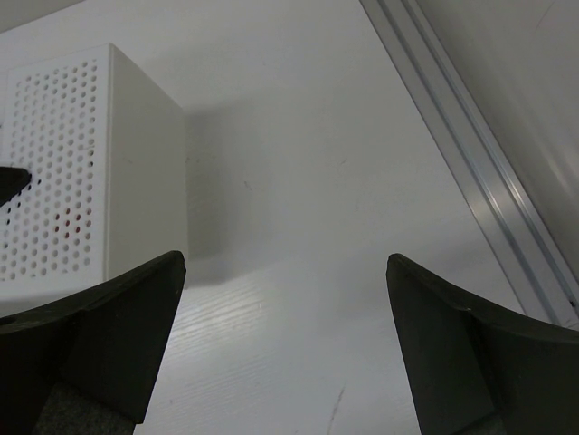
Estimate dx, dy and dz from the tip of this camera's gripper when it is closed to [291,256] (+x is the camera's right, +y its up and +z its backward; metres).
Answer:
(-0.001, -0.029, -0.266)

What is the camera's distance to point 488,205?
1.352 feet

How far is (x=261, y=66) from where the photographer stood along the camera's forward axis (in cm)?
46.9

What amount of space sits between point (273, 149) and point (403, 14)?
25.5 centimetres

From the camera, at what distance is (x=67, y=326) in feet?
0.247

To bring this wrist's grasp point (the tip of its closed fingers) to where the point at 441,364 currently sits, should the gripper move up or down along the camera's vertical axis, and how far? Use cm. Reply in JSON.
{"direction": "down", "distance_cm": 2.0}

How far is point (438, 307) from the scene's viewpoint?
9.4cm

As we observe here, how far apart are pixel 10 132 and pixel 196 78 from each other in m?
0.244

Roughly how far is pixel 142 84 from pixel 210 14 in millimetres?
243

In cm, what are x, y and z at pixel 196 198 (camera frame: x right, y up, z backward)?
(-12.4, 2.1, -43.8)

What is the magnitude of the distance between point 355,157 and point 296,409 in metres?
0.294

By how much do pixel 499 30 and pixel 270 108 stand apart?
0.277 m

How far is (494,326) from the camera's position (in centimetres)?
7.3

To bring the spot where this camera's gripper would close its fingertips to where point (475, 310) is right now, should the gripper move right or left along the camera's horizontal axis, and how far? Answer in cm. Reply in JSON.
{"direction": "right", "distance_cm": 4.9}

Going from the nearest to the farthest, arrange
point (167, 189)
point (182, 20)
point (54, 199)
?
point (54, 199) → point (167, 189) → point (182, 20)

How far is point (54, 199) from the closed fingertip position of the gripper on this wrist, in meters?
0.207

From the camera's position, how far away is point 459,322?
8.2 cm

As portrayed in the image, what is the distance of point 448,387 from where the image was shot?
0.289 feet

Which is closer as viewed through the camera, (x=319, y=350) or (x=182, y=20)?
(x=319, y=350)

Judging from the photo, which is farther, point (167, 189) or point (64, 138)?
point (167, 189)

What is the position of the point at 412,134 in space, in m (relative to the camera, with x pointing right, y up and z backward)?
(0.142, 0.099, -0.435)

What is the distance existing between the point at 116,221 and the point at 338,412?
0.297 metres

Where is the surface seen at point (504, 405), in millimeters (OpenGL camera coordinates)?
(39, -36, -66)

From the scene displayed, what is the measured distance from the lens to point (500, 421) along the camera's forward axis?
6.9cm

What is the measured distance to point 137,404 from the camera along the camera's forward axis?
0.107m

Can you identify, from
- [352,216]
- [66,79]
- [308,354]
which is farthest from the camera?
[352,216]

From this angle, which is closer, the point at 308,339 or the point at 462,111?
the point at 308,339
